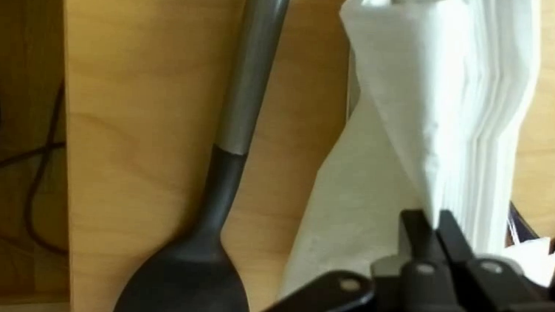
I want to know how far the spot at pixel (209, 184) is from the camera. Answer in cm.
30.8
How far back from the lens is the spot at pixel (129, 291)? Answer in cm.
33.3
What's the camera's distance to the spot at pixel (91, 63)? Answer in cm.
29.1
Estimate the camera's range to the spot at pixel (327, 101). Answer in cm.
33.1
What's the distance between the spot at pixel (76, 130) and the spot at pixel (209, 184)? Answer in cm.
7.4
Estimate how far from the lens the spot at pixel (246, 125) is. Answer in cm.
29.4
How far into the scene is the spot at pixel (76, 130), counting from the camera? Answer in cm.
30.1
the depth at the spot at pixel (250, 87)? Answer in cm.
28.9
